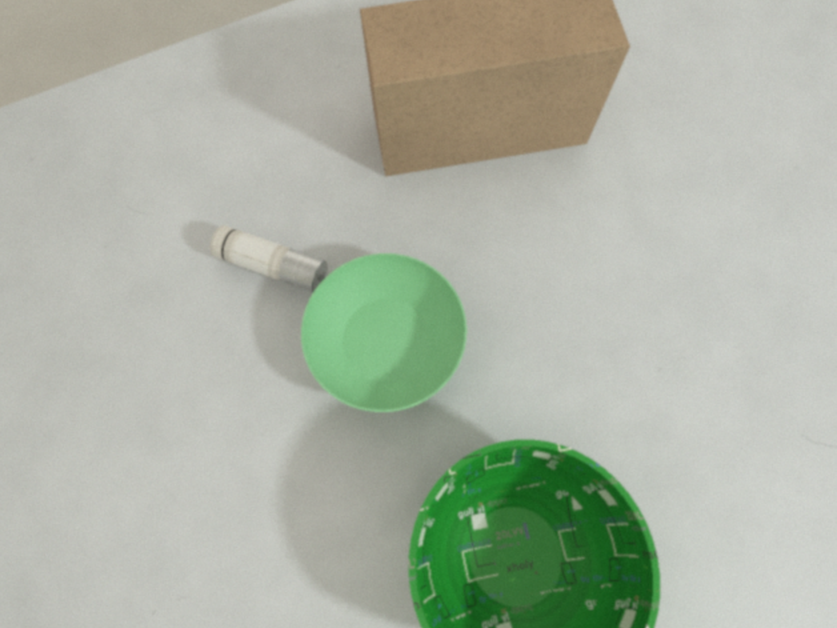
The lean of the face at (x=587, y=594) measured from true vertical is 44 deg.
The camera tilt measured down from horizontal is 71 deg.
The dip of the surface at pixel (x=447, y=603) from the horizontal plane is 53 deg.
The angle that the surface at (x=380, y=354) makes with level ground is 0 deg.
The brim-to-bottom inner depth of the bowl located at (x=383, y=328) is 22 millimetres.
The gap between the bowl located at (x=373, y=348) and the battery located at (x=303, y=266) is 10 millimetres.
